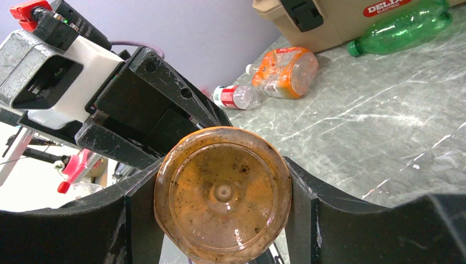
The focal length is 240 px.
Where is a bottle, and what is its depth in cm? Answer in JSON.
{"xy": [406, 29], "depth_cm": 40.5}
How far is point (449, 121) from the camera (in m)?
0.341
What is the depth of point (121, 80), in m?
0.167
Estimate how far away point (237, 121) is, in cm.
65.3
